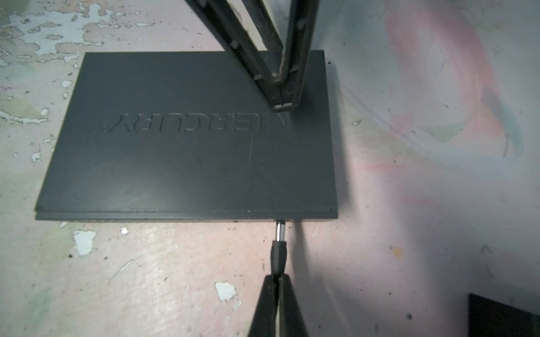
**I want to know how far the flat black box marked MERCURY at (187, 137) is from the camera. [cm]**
It's about 11.8 centimetres away.

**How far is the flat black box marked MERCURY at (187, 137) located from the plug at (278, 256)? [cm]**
Looks like 8.6 centimetres.

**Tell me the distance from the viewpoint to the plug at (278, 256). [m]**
Looks like 0.099 metres.

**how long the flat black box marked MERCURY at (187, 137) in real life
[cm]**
Looks like 16.9 centimetres.

